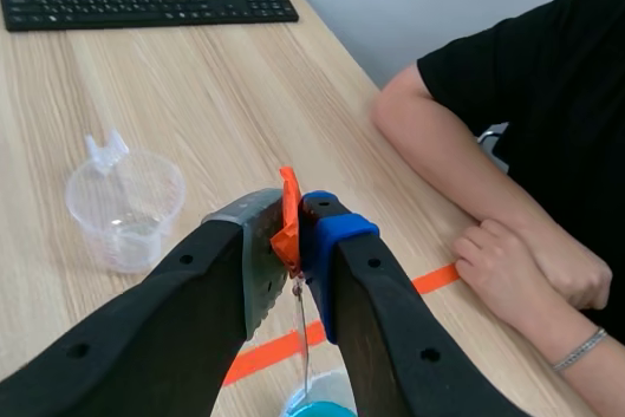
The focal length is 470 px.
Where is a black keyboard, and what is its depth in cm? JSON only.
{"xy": [40, 1], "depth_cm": 61.5}
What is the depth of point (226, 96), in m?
0.617
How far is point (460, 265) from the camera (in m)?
0.516
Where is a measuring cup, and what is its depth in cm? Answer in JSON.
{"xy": [124, 196], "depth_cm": 44.9}
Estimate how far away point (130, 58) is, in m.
0.614
